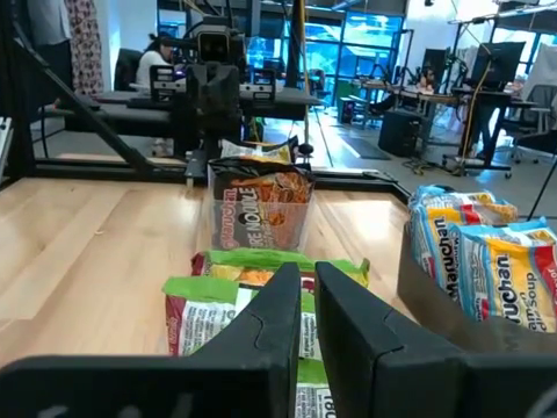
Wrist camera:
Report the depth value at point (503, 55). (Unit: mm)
It's about 3693 millimeters away.
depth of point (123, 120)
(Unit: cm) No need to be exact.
It's roughly 103 centimeters from the lens.
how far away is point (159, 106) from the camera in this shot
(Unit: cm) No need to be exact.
The camera is 106 centimeters from point (159, 106).
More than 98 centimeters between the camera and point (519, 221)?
Nope
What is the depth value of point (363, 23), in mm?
Somewhere near 4883 millimeters.
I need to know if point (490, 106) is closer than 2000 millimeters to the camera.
Nope
